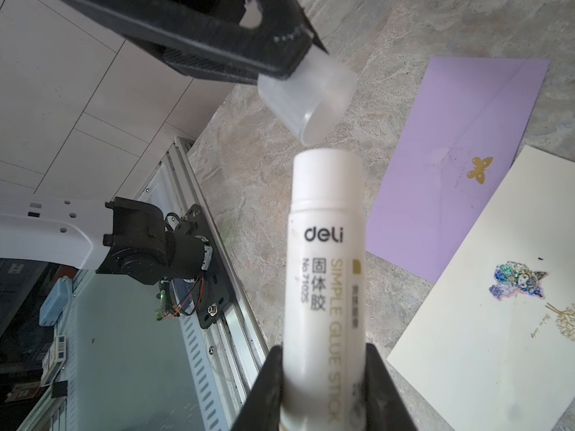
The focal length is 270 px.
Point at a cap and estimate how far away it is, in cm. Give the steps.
Position in the image: (306, 104)
Endpoints: (279, 118), (339, 61)
Size in pixels = √((339 - 279)² + (118 - 61)²) = 83 px
Physical size ≈ 2.7 cm
Depth = focal length · physical size / size in pixels = 270 · 2.7 / 83 = 8.8 cm
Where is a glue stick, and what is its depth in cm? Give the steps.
Position in the image: (326, 258)
Endpoints: (285, 289), (365, 289)
Size in pixels = 365 - 285 = 80 px
Physical size ≈ 2.3 cm
Depth = focal length · physical size / size in pixels = 270 · 2.3 / 80 = 7.8 cm
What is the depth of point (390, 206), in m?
0.30
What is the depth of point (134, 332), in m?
0.51
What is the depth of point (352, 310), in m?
0.08
